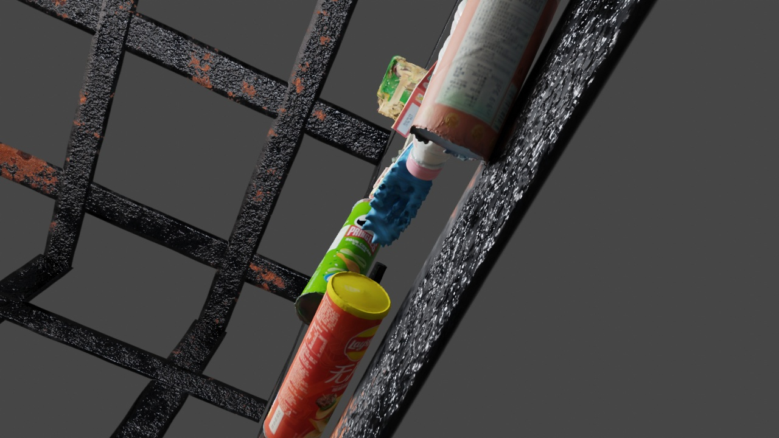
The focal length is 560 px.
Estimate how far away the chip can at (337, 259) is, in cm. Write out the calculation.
Edge pixels: (370, 203), (299, 319)
Real size across the view ≈ 20.1 cm
Apparent size = √((370 − 299)² + (319 − 203)²) = 136 px
Distance = focal length × real size / apparent size = 560 × 20.1 / 136 = 82.8 cm
